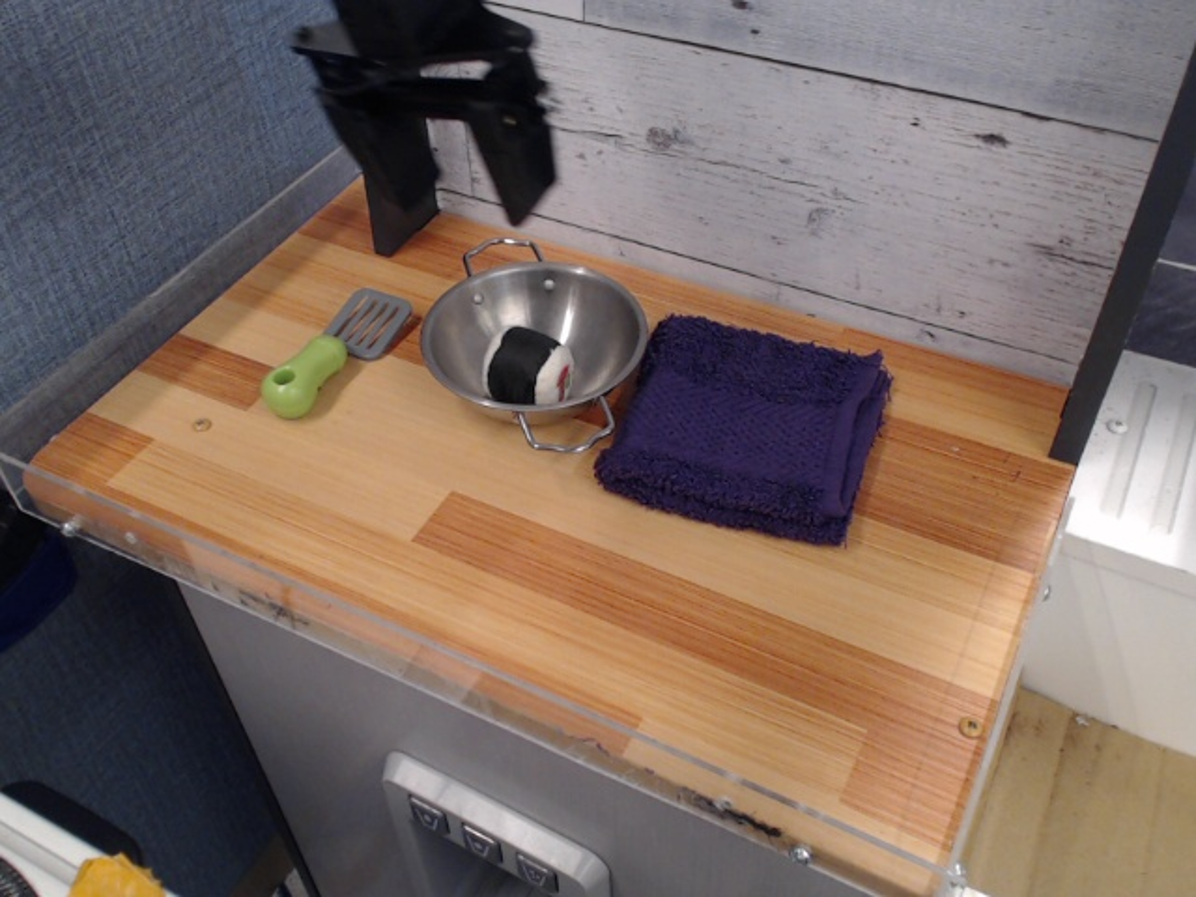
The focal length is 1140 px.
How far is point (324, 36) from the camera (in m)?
0.403
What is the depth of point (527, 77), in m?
0.367
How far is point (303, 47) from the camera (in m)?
0.402
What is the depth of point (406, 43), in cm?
36.7
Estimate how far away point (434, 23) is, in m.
0.374
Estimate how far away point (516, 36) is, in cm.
36.1
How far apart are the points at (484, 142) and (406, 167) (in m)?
0.063
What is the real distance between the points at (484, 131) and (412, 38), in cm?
3.7
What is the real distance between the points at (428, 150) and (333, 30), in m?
0.058
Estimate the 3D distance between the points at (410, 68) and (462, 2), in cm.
3.1
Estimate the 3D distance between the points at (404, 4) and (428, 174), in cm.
9.1
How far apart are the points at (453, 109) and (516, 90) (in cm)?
2.8
